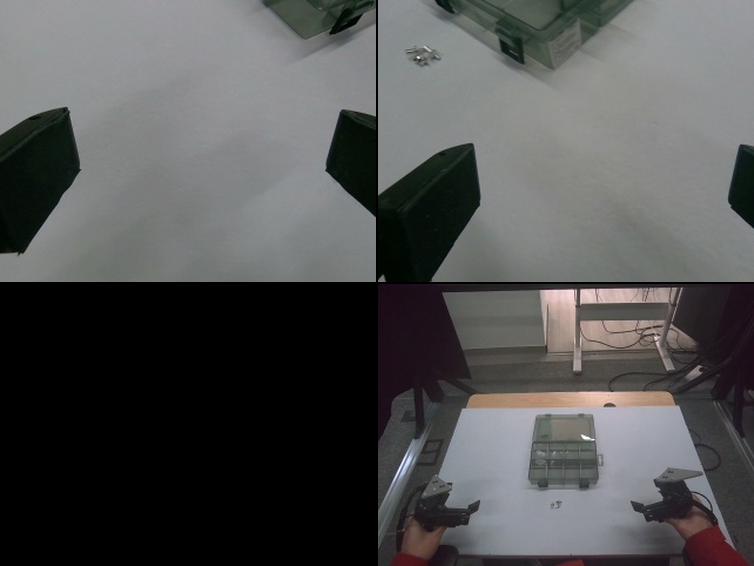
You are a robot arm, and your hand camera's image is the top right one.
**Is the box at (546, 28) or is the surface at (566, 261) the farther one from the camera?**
the box at (546, 28)

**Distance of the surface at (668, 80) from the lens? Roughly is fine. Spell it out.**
twenty centimetres

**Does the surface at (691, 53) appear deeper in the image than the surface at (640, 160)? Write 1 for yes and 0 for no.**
1

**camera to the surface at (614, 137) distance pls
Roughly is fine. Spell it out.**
eighteen centimetres

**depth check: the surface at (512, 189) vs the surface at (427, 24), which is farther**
the surface at (427, 24)

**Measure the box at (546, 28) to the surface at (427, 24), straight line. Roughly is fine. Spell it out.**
seventeen centimetres

